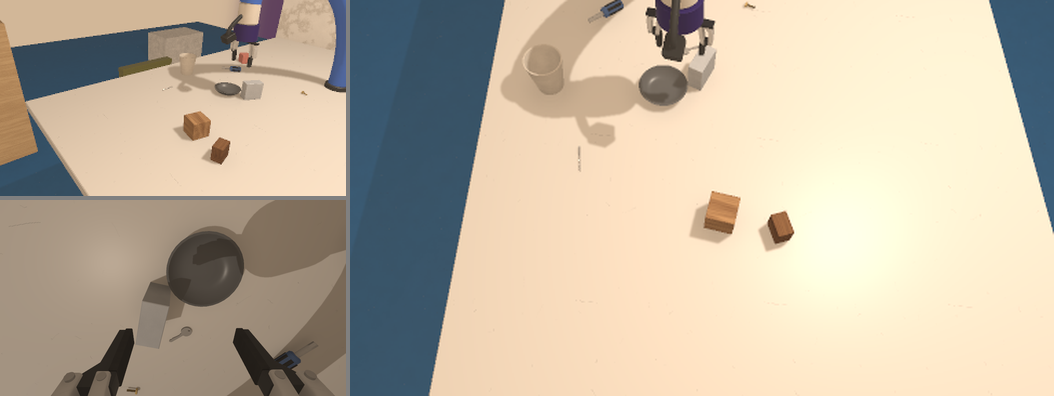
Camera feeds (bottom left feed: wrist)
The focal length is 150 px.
Q1. Calculate the gripper-frame translation, excluding approach, that aligns the gripper with the screwdriver. Give it in cm. Format: JSON Use signs: + is left and up.
A1. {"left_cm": -20.7, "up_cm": -14.0}

Q2. Give the straight-line distance between the box and the tool tip. Give it in cm. Format: JSON
A2. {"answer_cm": 7.7}

Q3. How far forward until the jaws are level with the bolt, in cm? Format: JSON
A3. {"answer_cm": 12.5}

Q4. Right or left: which way to slide the gripper toward the bolt? Format: JSON
A4. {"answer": "left"}

